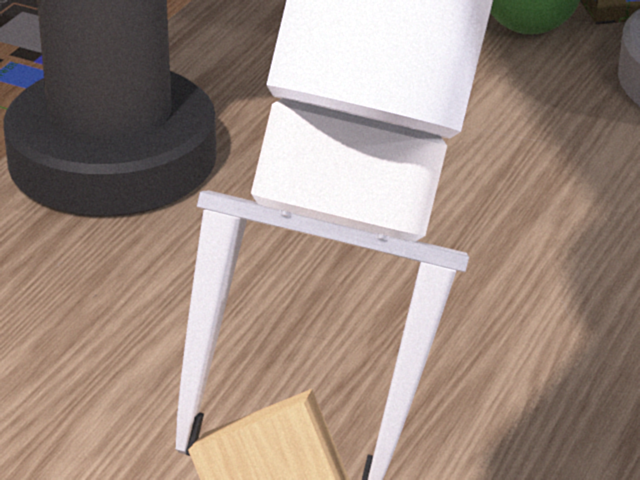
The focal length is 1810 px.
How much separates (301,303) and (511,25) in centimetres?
31.2

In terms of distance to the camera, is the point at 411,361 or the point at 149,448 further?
the point at 149,448

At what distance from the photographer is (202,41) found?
46.51 inches

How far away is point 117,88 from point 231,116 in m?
0.126

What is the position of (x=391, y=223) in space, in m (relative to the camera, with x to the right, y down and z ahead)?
(0.024, -0.006, 0.614)

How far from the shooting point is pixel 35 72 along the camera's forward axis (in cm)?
269.5

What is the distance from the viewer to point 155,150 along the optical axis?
3.302 feet

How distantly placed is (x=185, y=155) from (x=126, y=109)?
1.64 inches

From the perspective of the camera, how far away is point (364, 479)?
62.4cm

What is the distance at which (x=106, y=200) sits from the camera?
3.292 ft

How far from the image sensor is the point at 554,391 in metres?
0.893

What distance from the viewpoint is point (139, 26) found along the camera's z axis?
3.210 ft

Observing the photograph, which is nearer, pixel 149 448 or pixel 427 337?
pixel 427 337

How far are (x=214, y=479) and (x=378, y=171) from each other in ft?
0.388

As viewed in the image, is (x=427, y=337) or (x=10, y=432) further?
(x=10, y=432)

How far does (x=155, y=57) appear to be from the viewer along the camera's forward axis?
3.280ft

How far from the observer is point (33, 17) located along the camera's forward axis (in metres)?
2.836

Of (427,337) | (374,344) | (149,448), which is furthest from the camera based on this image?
(374,344)

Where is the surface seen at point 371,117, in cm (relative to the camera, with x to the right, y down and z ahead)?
(1.7, -4.1, 60.0)

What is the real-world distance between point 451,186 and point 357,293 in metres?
0.118

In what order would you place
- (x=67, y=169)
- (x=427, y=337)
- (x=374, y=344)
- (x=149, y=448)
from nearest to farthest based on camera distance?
(x=427, y=337)
(x=149, y=448)
(x=374, y=344)
(x=67, y=169)

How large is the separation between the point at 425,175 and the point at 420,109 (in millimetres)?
28

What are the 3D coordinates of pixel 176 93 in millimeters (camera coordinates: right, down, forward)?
(-84, -86, 1058)
